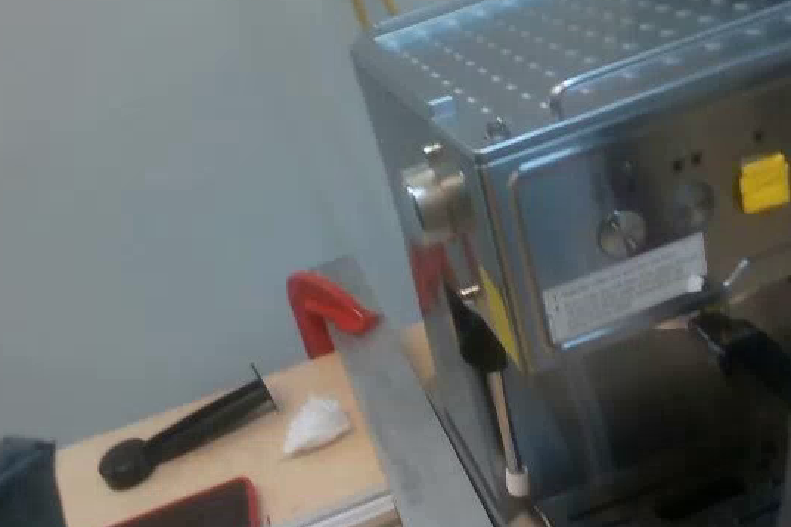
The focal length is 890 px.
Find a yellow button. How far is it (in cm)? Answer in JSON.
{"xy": [765, 182], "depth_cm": 34.8}
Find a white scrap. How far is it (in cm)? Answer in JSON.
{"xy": [315, 424], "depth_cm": 72.6}
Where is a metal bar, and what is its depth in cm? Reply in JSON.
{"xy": [388, 409], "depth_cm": 67.5}
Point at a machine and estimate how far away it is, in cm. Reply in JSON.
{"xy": [617, 173], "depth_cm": 33.4}
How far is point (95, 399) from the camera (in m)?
1.180
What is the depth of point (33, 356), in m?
1.139
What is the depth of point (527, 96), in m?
0.359
